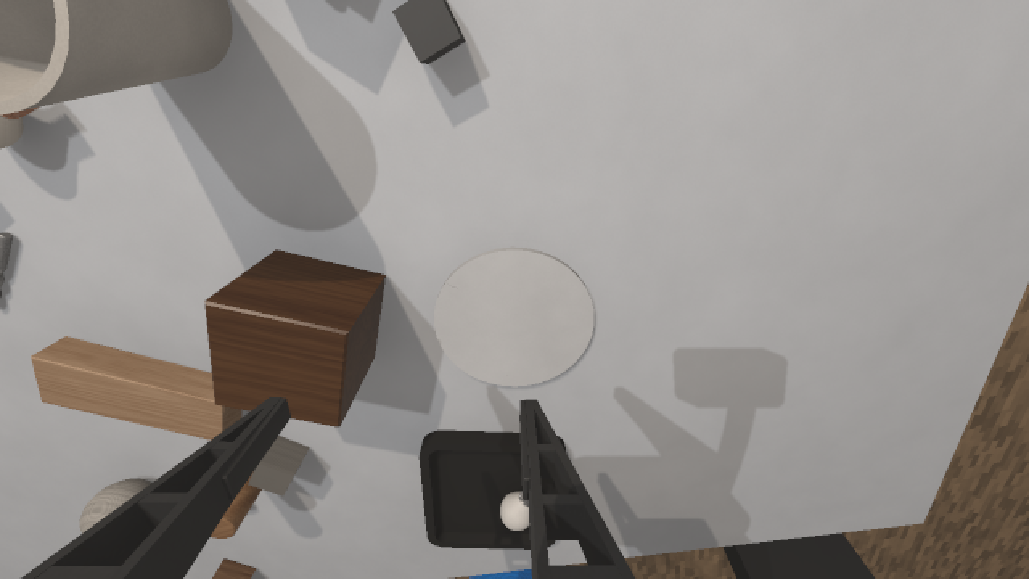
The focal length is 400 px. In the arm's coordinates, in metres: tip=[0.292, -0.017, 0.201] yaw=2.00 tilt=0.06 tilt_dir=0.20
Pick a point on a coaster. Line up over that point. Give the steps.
Coaster: at (513, 317)
Going straight down, the gripper lands at: (452, 265)
Gap right in the image ≈ 0.036 m
Gap up in the image ≈ -0.031 m
Image right, in the arm's axes = (cos(yaw), sin(yaw)) = (cos(2.00), sin(2.00)) = (-0.416, 0.909)
Image up, in the arm's axes = (-sin(yaw), cos(yaw)) = (-0.909, -0.416)
Move = gap right · image right + gap up · image up = 0.036 · (-0.416, 0.909) + (-0.031) · (-0.909, -0.416) = (0.013, 0.046) m
New position = tip + move = (0.292, -0.017) + (0.013, 0.046) = (0.305, 0.029) m
Distance to move = √(0.013² + 0.046²) = 0.048 m
Lined up before moving (within 0.02 m)? 0.048 ≥ 0.02, so no
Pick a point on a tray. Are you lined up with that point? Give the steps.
Tray: at (473, 488)
Going straight down, the gripper lands at: (452, 265)
Gap right in the image ≈ 0.009 m
Gap up in the image ≈ -0.184 m
Image right, in the arm's axes = (cos(yaw), sin(yaw)) = (cos(2.00), sin(2.00)) = (-0.416, 0.909)
Image up, in the arm's axes = (-sin(yaw), cos(yaw)) = (-0.909, -0.416)
Move = gap right · image right + gap up · image up = 0.009 · (-0.416, 0.909) + (-0.184) · (-0.909, -0.416) = (0.164, 0.085) m
New position = tip + move = (0.292, -0.017) + (0.164, 0.085) = (0.456, 0.068) m
Distance to move = √(0.164² + 0.085²) = 0.185 m
Lined up (within 0.02 m)? 0.185 ≥ 0.02, so no
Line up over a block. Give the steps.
Block: at (295, 335)
Going straight down, the gripper lands at: (452, 265)
Gap right in the image ≈ -0.060 m
Gap up in the image ≈ -0.008 m
Image right, in the arm's axes = (cos(yaw), sin(yaw)) = (cos(2.00), sin(2.00)) = (-0.416, 0.909)
Image up, in the arm's axes = (-sin(yaw), cos(yaw)) = (-0.909, -0.416)
Move = gap right · image right + gap up · image up = -0.060 · (-0.416, 0.909) + (-0.008) · (-0.909, -0.416) = (0.032, -0.051) m
New position = tip + move = (0.292, -0.017) + (0.032, -0.051) = (0.324, -0.068) m
Distance to move = √(0.032² + (-0.051)²) = 0.060 m
Lined up before moving (within 0.02 m)? 0.060 ≥ 0.02, so no
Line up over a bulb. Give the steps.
Bulb: at (515, 512)
Going straight down, the gripper lands at: (452, 265)
Gap right in the image ≈ 0.040 m
Gap up in the image ≈ -0.181 m
Image right, in the arm's axes = (cos(yaw), sin(yaw)) = (cos(2.00), sin(2.00)) = (-0.416, 0.909)
Image up, in the arm's axes = (-sin(yaw), cos(yaw)) = (-0.909, -0.416)
Move = gap right · image right + gap up · image up = 0.040 · (-0.416, 0.909) + (-0.181) · (-0.909, -0.416) = (0.148, 0.112) m
New position = tip + move = (0.292, -0.017) + (0.148, 0.112) = (0.440, 0.095) m
Distance to move = √(0.148² + 0.112²) = 0.186 m
Lined up before moving (within 0.02 m)? 0.186 ≥ 0.02, so no
